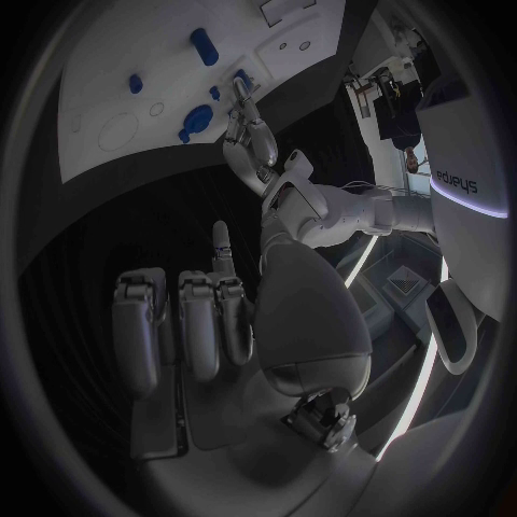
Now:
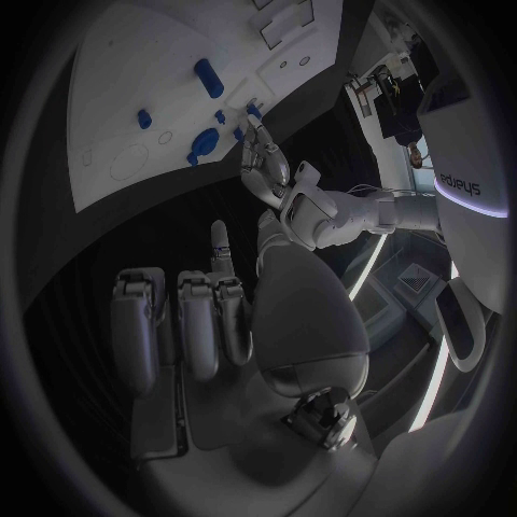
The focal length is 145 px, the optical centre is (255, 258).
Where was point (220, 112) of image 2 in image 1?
[215, 88]
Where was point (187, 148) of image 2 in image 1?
[179, 123]
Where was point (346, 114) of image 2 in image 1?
[344, 113]
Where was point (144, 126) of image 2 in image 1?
[135, 91]
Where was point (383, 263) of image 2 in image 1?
[373, 263]
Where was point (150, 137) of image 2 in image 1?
[141, 106]
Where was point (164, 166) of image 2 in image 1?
[154, 140]
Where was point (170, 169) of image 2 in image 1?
[161, 145]
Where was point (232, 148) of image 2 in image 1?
[226, 130]
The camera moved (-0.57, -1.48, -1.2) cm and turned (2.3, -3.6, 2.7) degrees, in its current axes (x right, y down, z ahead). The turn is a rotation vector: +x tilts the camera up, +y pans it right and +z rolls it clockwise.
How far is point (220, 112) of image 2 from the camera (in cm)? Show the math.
In image 1: (215, 88)
Lens distortion: too large to triangulate
Depth by eye ≈ 19.8 cm
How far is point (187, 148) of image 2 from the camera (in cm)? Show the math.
In image 1: (179, 123)
Lens distortion: too large to triangulate
Depth by eye ≈ 23.4 cm
